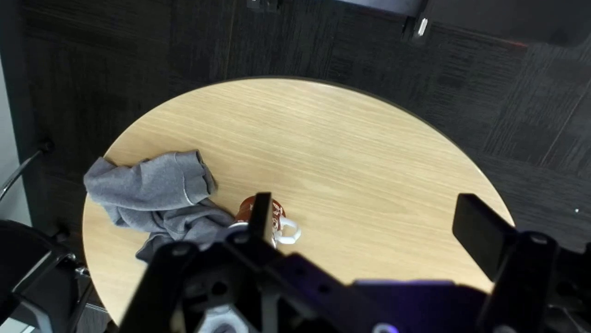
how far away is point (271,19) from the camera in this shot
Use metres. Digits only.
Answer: 1.206
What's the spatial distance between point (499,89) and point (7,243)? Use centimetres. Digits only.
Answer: 181.0
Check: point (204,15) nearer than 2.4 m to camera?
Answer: Yes
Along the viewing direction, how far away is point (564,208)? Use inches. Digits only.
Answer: 52.6
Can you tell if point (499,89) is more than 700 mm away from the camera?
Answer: Yes
